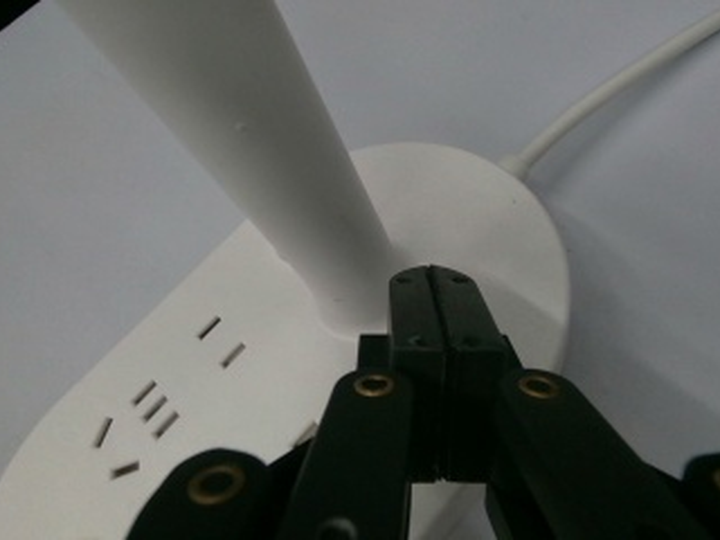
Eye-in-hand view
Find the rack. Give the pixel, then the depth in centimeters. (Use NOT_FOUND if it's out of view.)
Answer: NOT_FOUND
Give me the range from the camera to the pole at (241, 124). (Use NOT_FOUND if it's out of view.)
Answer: about 6.7 cm
